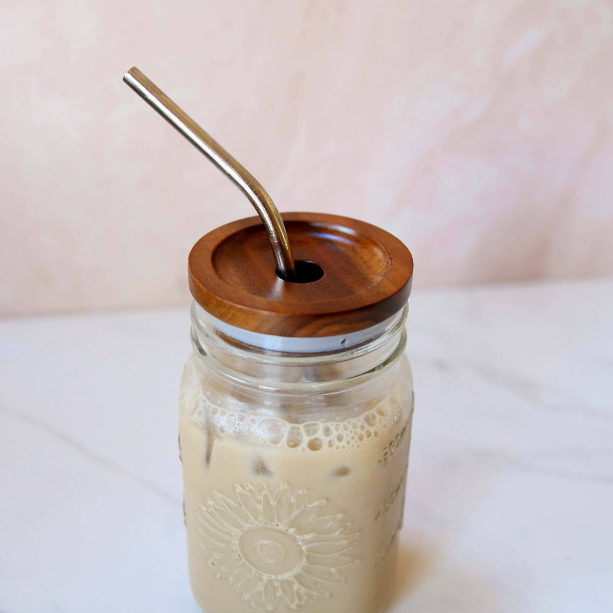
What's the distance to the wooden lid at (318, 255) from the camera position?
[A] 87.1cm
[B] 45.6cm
B
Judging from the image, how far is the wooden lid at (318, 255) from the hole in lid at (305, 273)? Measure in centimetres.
1.1cm
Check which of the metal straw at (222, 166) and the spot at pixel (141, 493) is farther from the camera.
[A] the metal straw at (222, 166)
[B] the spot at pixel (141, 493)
B
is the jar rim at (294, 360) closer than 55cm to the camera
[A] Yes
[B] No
A
